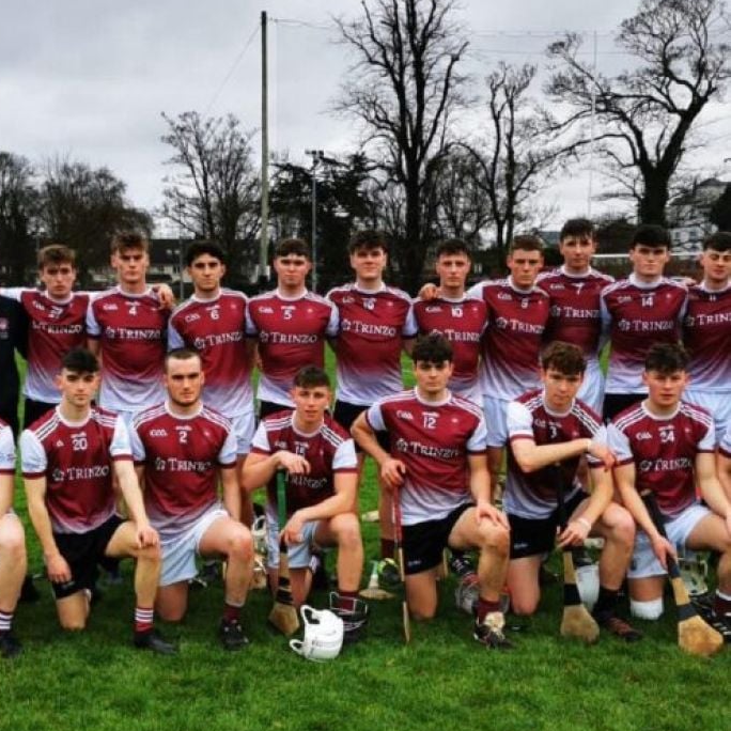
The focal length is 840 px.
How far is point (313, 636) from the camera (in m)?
4.355
